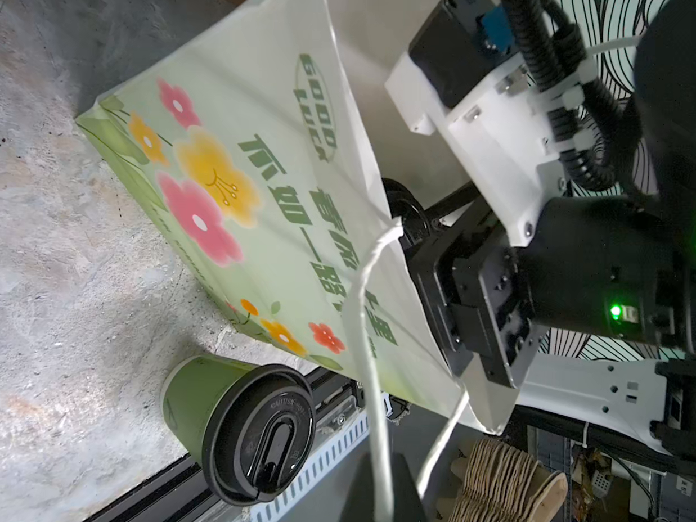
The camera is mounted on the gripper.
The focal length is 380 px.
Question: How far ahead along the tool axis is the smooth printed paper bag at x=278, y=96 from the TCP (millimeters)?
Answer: Estimated 79 millimeters.

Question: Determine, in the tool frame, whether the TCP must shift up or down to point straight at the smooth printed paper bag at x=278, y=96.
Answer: To aim directly at the smooth printed paper bag at x=278, y=96, the end effector must shift, in its own frame, up.

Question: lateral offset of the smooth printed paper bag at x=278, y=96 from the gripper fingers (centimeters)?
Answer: For the smooth printed paper bag at x=278, y=96: 3.5 centimeters to the left.

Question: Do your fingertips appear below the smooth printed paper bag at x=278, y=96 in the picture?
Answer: Yes.

